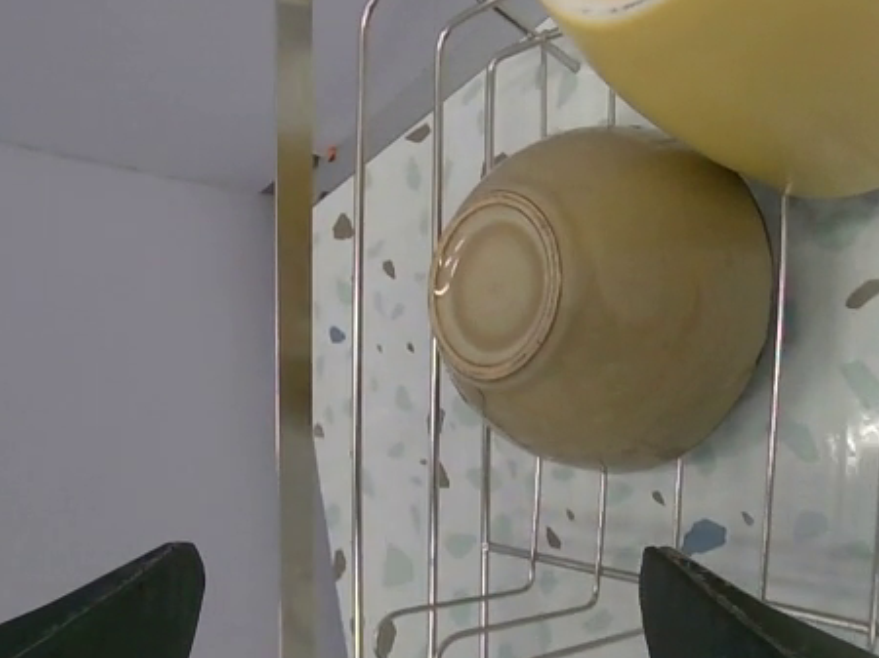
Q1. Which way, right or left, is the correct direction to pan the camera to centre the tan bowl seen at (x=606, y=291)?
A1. right

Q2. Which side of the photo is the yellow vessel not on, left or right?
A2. left

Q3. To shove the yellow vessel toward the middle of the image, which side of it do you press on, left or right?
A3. right

